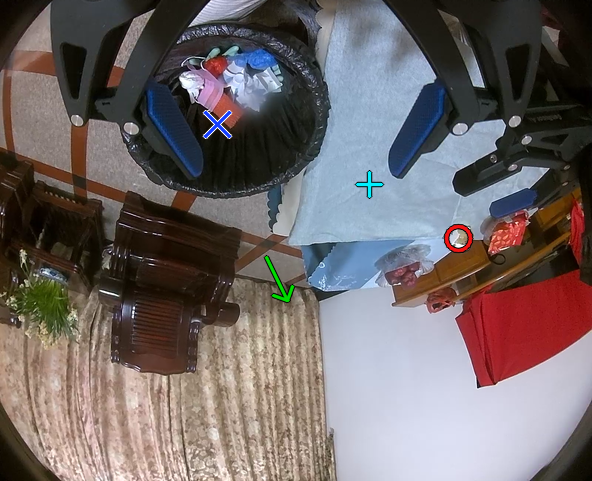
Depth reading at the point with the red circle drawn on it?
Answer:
0.68 m
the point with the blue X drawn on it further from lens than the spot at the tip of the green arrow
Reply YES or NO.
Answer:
NO
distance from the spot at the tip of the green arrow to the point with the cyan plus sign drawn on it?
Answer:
2.15 m
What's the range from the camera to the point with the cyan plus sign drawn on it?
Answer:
0.49 m
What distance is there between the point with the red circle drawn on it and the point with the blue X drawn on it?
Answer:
0.86 m
